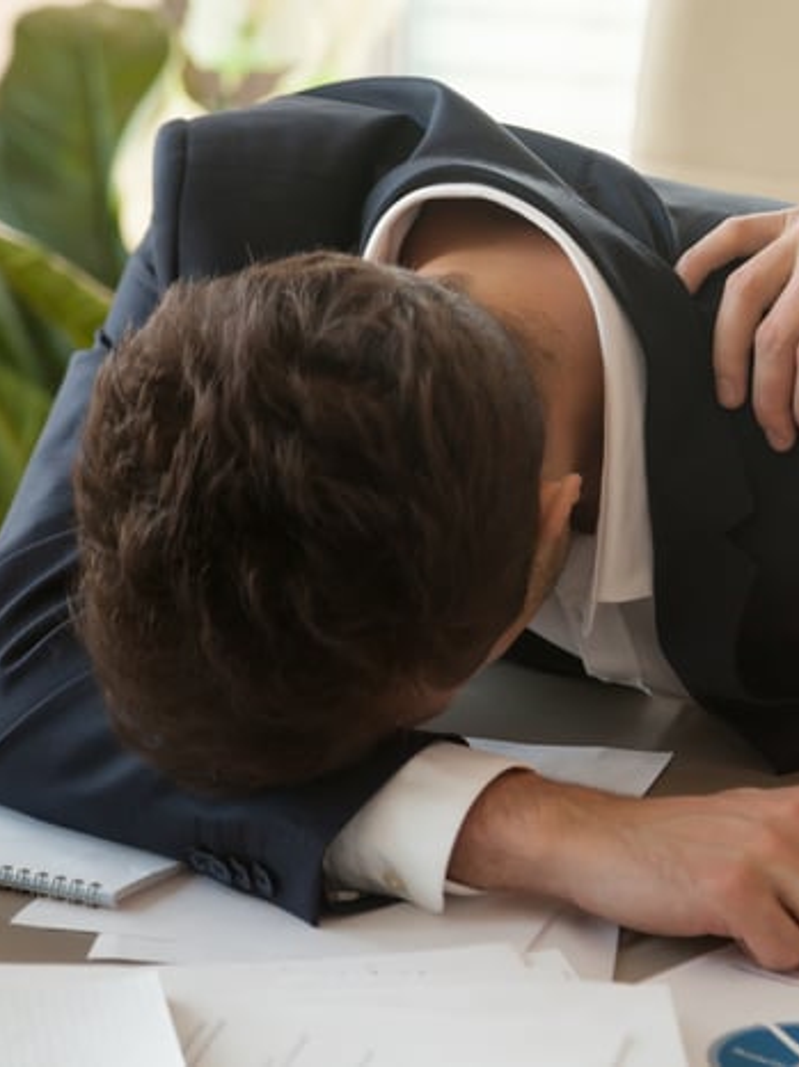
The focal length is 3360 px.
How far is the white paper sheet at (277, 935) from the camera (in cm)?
114.8
